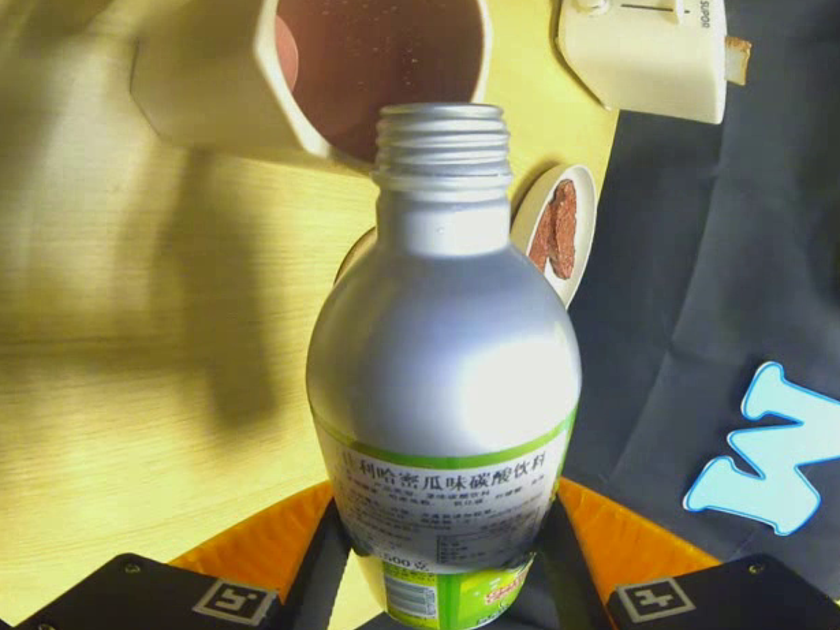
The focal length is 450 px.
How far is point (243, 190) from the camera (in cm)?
17.8
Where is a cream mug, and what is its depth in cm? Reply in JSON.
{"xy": [216, 77], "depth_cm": 8.2}
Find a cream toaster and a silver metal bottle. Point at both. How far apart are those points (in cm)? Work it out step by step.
Cream toaster: pixel (646, 45), depth ≈ 31.1 cm
Silver metal bottle: pixel (445, 343), depth ≈ 7.8 cm
Difference across the image ≈ 33.5 cm
Depth difference = 31.1 - 7.8 = 23.3 cm
Straight-line distance = √(difference across the image² + depth difference²) = √(33.5² + 23.3²) = 40.8 cm
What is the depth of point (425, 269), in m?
0.083
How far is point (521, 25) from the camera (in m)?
0.308
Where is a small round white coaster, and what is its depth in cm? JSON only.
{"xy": [586, 209], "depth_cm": 51.8}
